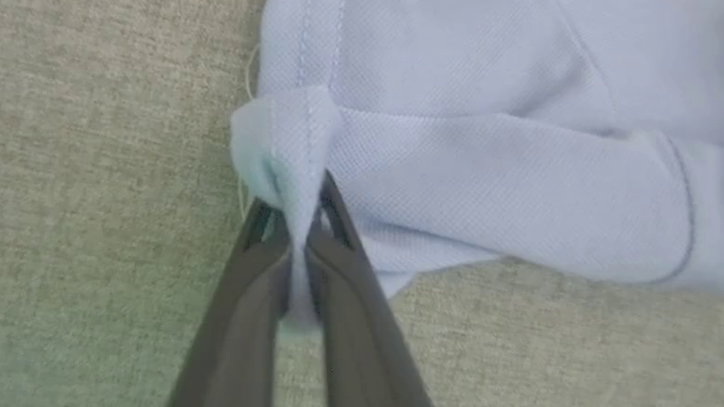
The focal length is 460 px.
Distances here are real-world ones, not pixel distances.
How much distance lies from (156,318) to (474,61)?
10.4 cm

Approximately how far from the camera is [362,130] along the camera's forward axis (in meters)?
0.116

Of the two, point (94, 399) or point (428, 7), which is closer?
point (94, 399)

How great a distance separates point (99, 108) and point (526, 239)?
0.363 feet

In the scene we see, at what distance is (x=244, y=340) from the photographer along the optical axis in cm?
6.7

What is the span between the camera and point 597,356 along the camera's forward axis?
0.150m

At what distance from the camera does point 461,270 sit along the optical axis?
0.438ft

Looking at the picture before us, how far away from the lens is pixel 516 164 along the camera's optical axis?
127mm

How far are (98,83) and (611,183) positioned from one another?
5.32 inches

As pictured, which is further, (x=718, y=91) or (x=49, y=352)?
(x=718, y=91)

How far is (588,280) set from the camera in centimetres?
14.8

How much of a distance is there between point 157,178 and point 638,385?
15.0cm

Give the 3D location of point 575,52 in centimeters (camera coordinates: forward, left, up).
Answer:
(14.1, -6.1, 4.4)

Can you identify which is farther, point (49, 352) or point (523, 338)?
point (523, 338)

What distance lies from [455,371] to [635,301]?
6.1cm

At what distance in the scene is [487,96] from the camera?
131 mm

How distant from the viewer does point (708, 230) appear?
147mm

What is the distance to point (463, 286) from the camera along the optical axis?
134 millimetres

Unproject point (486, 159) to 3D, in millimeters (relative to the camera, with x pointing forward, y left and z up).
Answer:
(125, -31, 12)

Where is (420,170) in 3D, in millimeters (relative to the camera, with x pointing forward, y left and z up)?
(120, -14, 9)

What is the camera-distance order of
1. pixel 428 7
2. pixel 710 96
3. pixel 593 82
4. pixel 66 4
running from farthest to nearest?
pixel 710 96
pixel 593 82
pixel 428 7
pixel 66 4

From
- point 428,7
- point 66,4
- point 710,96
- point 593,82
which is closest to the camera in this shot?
point 66,4

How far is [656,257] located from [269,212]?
111 millimetres
